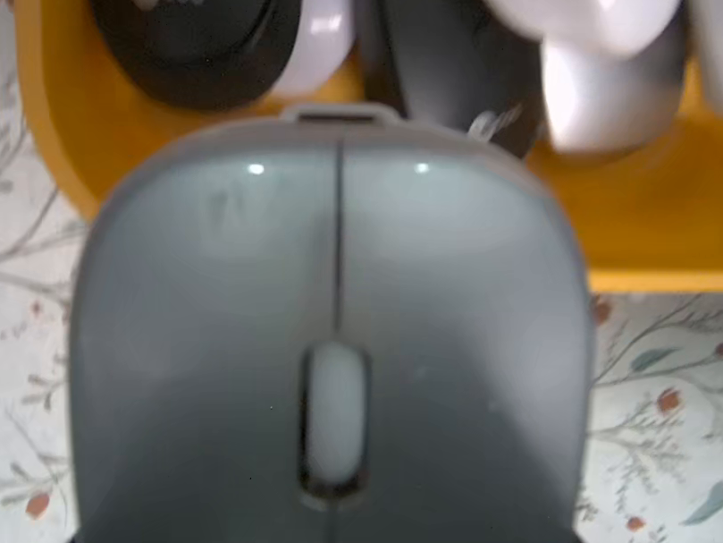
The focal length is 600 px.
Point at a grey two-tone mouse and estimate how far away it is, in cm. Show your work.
Pixel: (357, 430)
Edge pixels: (70, 414), (584, 416)
Span in pixels = √((584 - 70)² + (416 - 414)²) = 514 px
Real span ≈ 5.2 cm
Depth = focal length × real span / span in pixels = 600 × 5.2 / 514 = 6.1 cm
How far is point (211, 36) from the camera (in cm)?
15.5
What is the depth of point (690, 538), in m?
0.276
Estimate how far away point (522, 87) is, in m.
0.183
